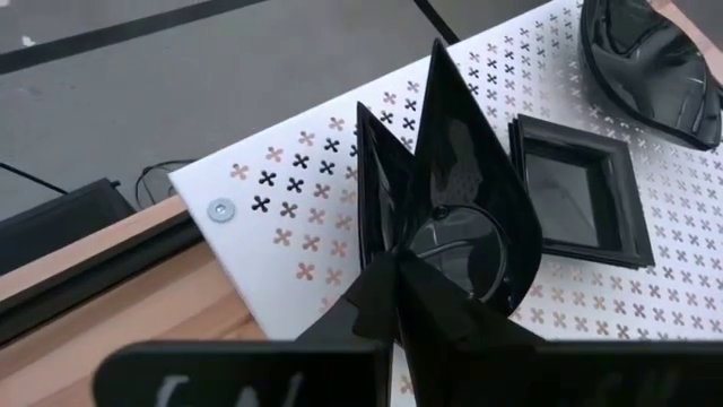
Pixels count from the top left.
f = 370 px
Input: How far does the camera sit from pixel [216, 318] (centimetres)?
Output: 24.5
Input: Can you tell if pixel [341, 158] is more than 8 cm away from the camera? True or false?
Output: True
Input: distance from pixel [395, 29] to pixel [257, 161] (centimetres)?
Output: 153.7
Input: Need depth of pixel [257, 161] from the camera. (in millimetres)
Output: 144
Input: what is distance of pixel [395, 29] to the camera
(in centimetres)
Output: 149.5
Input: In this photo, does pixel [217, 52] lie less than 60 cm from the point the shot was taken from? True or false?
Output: False
